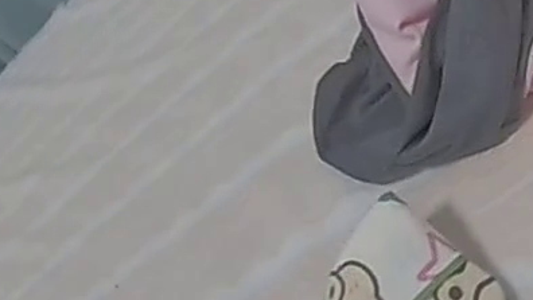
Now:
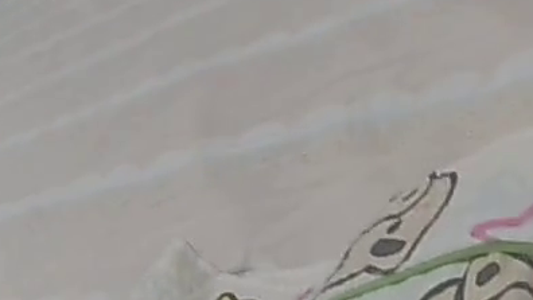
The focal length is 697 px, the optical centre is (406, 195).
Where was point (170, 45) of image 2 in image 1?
out of view
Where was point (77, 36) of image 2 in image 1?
out of view
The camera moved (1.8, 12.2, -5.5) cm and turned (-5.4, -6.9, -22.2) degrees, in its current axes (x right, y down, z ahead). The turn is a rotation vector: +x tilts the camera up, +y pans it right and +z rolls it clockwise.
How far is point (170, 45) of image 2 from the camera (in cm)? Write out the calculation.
In image 1: out of view, so can't triangulate
Estimated depth ≈ 41.3 cm
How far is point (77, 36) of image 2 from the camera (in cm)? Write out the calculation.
In image 1: out of view, so can't triangulate
Estimated depth ≈ 55.0 cm
